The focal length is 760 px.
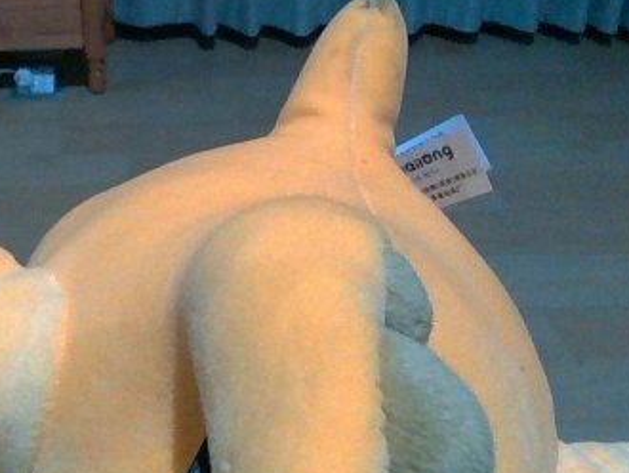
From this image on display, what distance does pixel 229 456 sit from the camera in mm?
69

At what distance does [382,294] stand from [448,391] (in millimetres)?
11

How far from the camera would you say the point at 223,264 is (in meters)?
0.080

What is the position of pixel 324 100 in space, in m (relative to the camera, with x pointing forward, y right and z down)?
(0.201, 0.002, -0.036)

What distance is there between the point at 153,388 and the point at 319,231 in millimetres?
49

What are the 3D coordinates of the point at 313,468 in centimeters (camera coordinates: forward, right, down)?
(6.5, 0.0, 2.0)

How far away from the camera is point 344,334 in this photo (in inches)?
2.79

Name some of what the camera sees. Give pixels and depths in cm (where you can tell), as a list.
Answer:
- plush toy (233,319): 7.4 cm
- white tag (443,164)

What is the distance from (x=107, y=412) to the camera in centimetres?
11.8

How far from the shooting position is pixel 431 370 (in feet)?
0.242

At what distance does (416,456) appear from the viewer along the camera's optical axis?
68 mm

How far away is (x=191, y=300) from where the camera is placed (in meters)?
0.081

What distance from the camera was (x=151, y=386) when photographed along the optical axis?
0.115 m
